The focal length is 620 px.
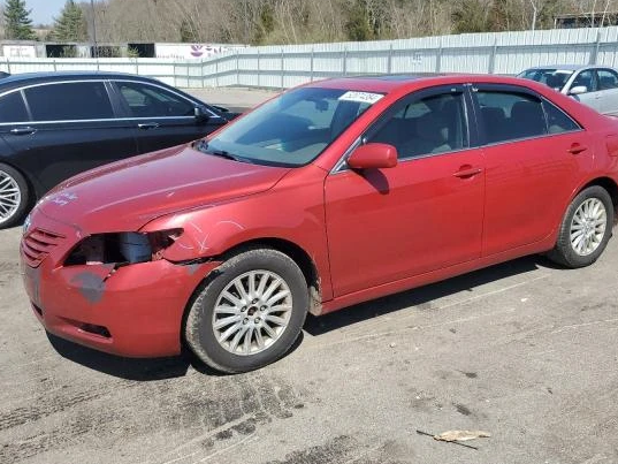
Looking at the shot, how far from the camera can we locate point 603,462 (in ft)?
8.95

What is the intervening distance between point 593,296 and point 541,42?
16048mm

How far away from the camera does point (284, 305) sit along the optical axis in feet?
11.7

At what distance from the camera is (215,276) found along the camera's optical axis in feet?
10.7

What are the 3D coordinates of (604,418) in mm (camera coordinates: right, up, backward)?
(1475, -929, -3051)

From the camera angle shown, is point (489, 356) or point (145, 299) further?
point (489, 356)

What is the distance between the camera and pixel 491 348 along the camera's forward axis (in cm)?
381

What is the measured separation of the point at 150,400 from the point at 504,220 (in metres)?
2.66

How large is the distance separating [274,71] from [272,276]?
101 feet

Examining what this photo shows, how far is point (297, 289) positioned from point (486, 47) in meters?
19.1

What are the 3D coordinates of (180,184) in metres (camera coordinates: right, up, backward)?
(-0.73, 0.27, -3.51)

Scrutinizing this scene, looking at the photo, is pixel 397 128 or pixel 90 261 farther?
pixel 397 128

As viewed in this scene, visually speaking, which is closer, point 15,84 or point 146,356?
point 146,356

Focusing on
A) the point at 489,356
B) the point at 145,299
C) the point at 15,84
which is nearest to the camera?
the point at 145,299

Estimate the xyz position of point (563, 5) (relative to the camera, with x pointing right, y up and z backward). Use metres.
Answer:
(17.83, 15.89, -42.56)

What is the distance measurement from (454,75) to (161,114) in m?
4.11

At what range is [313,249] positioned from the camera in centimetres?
356

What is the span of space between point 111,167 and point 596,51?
1655 centimetres

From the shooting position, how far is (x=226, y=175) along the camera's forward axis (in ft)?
11.8

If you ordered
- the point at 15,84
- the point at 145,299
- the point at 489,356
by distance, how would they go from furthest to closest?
1. the point at 15,84
2. the point at 489,356
3. the point at 145,299

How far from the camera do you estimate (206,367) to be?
3.63m

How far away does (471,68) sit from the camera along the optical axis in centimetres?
2132

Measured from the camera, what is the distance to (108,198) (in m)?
3.46
